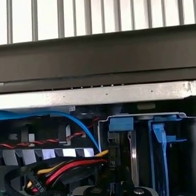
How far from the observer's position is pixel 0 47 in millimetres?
176

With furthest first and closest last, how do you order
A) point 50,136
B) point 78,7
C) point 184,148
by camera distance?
1. point 78,7
2. point 50,136
3. point 184,148

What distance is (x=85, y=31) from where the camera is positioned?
1.156 ft

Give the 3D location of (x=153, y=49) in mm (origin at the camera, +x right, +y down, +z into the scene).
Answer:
(34, -30, 154)

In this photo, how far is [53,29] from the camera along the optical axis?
36.0 centimetres

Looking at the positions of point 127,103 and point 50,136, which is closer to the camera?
point 127,103

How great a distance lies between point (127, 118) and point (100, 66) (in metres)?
0.040

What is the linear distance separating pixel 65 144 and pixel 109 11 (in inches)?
8.28

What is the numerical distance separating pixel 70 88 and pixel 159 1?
9.44 inches

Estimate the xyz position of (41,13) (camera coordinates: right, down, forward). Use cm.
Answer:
(-8.4, -12.5, 36.6)

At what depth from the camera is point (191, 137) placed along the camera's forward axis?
196 mm

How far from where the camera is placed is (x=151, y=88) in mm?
153

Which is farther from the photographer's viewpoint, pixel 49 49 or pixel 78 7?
pixel 78 7

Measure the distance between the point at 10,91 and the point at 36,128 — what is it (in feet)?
0.237

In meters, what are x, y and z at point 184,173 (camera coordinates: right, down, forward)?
(0.071, 0.062, 0.202)

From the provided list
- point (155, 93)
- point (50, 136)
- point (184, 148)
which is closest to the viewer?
point (155, 93)

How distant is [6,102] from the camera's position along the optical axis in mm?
168

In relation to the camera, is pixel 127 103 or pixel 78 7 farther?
pixel 78 7

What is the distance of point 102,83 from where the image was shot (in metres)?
0.158

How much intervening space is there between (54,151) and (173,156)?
0.354ft

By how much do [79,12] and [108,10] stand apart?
0.136 feet

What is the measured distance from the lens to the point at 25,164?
0.237 meters

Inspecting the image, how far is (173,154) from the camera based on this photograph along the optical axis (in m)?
0.200
